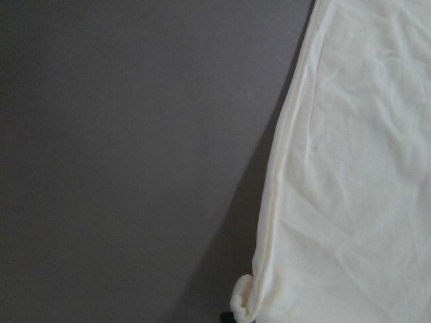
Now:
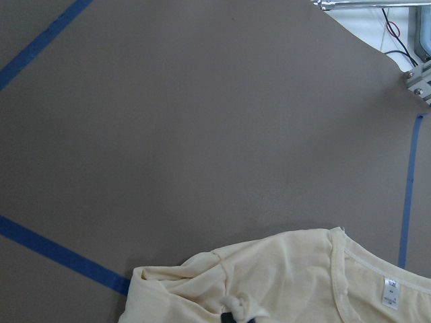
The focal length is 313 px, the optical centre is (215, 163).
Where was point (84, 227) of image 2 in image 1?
out of view
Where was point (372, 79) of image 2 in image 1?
out of view
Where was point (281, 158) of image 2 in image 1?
out of view
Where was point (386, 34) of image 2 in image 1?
out of view
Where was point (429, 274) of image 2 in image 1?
out of view
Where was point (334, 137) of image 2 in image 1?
out of view
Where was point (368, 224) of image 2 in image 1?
out of view
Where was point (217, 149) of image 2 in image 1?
out of view
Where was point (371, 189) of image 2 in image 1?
out of view
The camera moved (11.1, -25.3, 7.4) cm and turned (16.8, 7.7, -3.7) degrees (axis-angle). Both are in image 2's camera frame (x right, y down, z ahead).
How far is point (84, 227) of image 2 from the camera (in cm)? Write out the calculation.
Same point in image 1: out of view, so can't triangulate
Depth ≈ 21.9 cm
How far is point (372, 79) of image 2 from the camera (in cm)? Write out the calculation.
Same point in image 1: out of view, so can't triangulate
Depth ≈ 41.2 cm
